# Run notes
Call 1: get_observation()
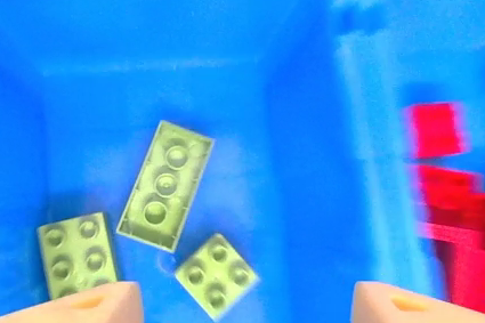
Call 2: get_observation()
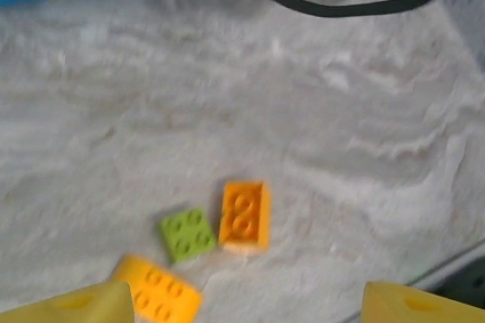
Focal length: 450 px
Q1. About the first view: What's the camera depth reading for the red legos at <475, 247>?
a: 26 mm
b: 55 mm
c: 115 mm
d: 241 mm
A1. d

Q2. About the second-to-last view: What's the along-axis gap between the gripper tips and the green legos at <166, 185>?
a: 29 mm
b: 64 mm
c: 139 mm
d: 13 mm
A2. c

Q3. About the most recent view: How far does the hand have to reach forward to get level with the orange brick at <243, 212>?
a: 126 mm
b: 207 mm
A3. b

